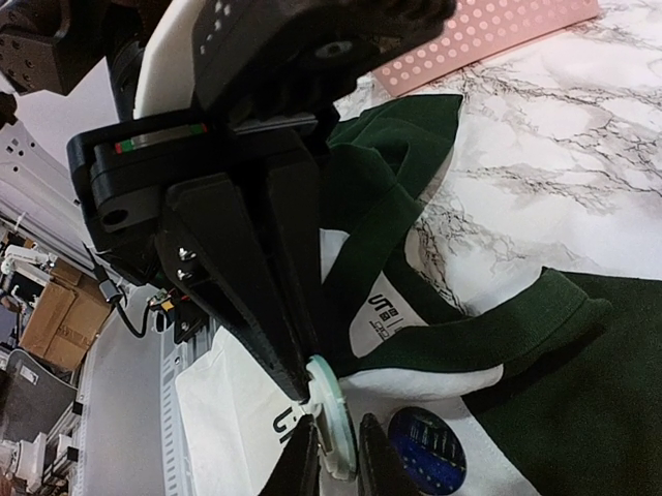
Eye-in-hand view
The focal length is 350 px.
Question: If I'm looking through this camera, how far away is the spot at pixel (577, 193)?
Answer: 19.2 centimetres.

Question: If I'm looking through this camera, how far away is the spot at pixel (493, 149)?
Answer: 25.6 centimetres.

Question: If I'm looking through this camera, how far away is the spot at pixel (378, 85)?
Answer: 43.0 centimetres.

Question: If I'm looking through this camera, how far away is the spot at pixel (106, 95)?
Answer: 47.1 centimetres.

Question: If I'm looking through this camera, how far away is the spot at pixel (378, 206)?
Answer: 21.4 centimetres.

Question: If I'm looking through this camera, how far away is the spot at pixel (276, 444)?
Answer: 23.6 centimetres.

